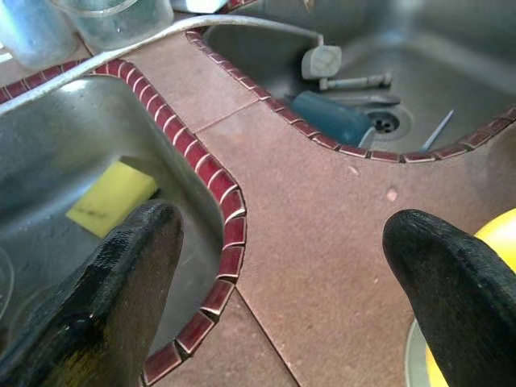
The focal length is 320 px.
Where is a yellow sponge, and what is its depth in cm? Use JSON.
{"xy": [122, 187], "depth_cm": 40.4}
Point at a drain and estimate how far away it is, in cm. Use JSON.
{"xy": [385, 122], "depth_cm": 46.8}
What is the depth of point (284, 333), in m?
0.157
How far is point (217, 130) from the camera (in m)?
0.252
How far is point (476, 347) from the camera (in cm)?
6.4
